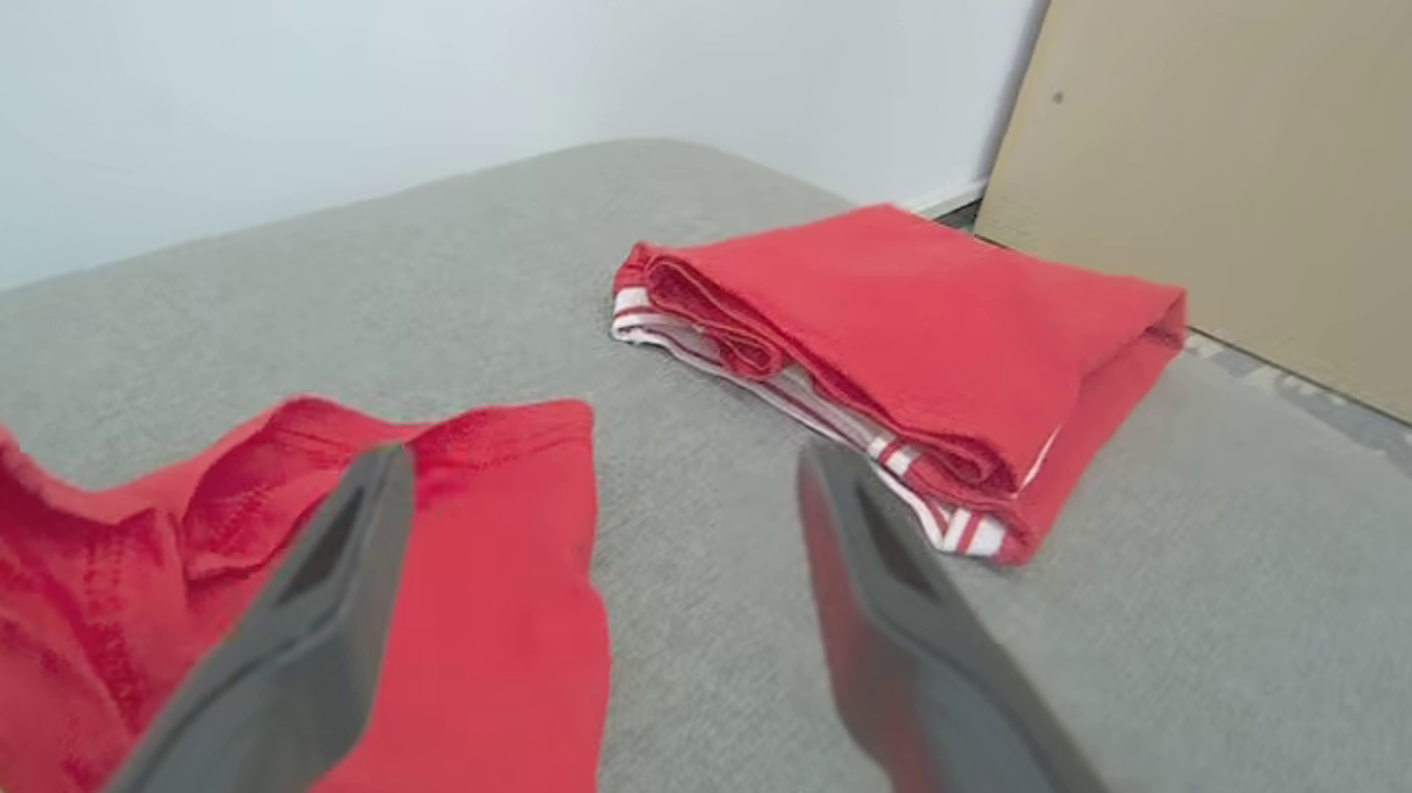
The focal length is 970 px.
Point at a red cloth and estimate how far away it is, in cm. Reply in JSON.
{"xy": [967, 358], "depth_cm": 33.4}
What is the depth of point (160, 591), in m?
0.19
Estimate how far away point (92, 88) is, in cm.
49.2
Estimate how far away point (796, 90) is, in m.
0.93
